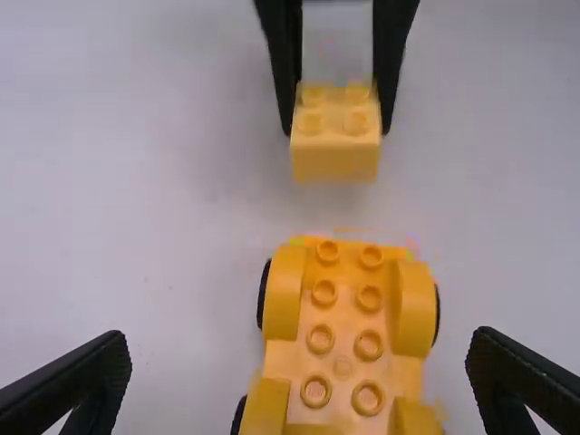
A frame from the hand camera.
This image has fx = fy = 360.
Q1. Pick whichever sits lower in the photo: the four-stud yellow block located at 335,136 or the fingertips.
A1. the fingertips

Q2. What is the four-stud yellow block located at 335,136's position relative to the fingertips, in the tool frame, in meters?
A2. right: 0.013 / up: 0.044 / forward: 0.058

